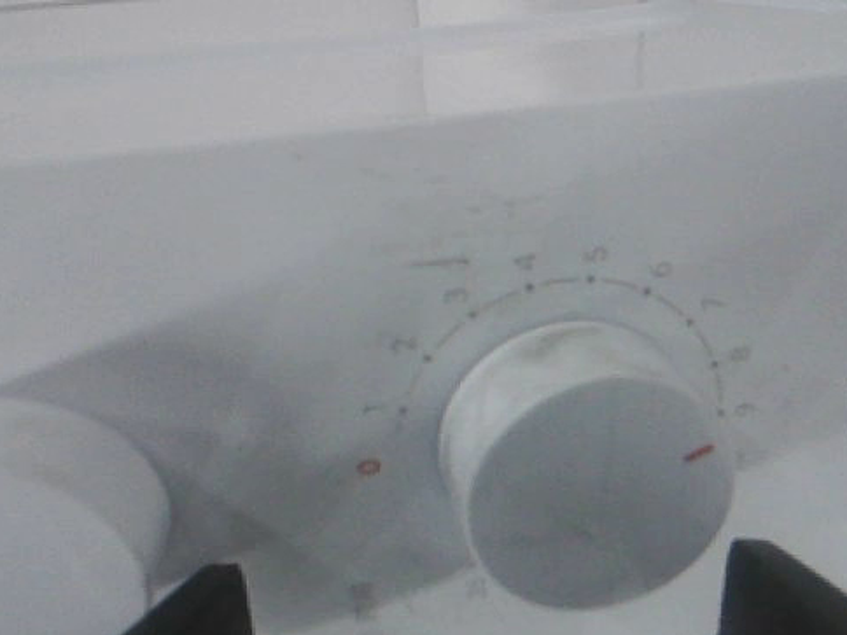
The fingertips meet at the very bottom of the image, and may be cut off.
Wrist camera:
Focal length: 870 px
Input: In the image, to point at the round timer knob located at 588,464, up or down for the end effector?
[A] down
[B] up
Output: B
Input: What direction, left or right, puts the gripper in line with the round timer knob located at 588,464?
[A] left
[B] right
Output: B
